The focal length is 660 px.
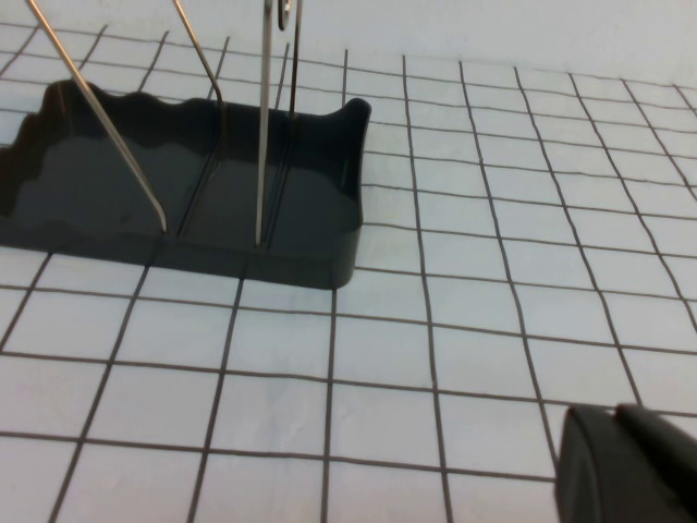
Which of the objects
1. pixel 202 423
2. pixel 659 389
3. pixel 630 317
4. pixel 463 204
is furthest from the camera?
pixel 463 204

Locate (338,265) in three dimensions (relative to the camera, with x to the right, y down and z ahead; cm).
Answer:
(-0.4, -0.5, 33.5)

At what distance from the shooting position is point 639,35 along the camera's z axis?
553 mm

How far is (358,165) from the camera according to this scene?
0.410m

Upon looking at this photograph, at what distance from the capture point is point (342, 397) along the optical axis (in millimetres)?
296

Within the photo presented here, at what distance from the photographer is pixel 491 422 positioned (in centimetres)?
29.6

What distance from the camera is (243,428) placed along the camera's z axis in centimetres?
27.9

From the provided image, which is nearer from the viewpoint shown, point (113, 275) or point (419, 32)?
point (113, 275)

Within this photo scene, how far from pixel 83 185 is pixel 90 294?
99 millimetres

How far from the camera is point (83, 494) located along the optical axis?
9.97 inches

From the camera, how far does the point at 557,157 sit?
1.537ft

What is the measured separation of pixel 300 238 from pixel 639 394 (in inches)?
7.65

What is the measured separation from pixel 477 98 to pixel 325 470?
1.140 ft

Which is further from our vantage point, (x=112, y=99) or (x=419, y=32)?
(x=419, y=32)

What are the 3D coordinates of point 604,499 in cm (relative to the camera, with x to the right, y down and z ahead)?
(3.3, 2.8, 8.4)

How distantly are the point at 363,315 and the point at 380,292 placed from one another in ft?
0.066

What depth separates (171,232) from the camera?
1.219 feet
